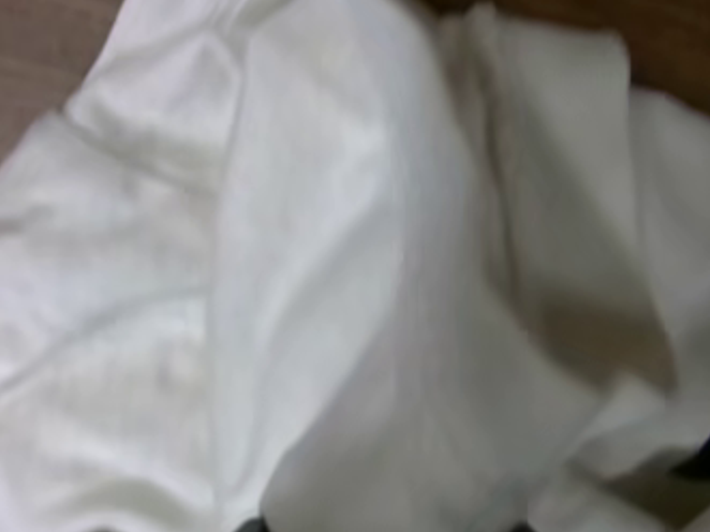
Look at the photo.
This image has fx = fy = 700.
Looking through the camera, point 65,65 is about 12.5 centimeters away.
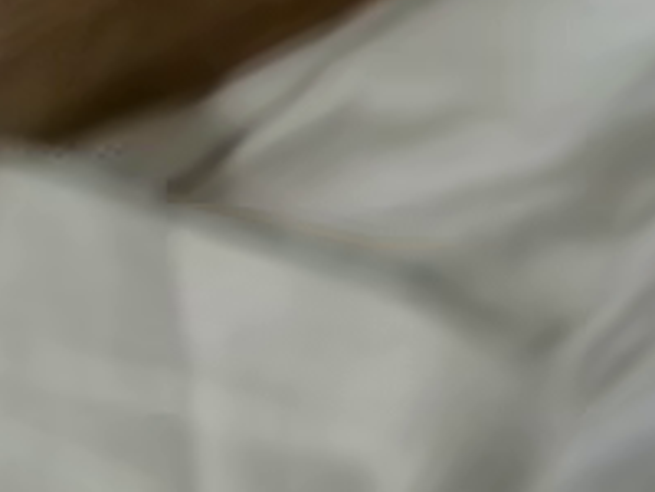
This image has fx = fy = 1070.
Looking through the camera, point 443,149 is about 15.7 centimeters away.
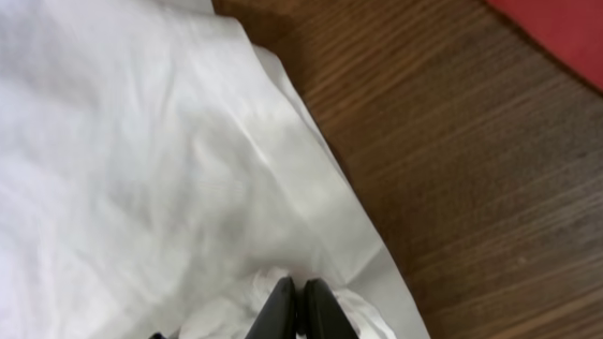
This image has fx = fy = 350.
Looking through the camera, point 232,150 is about 16.5 centimeters away.
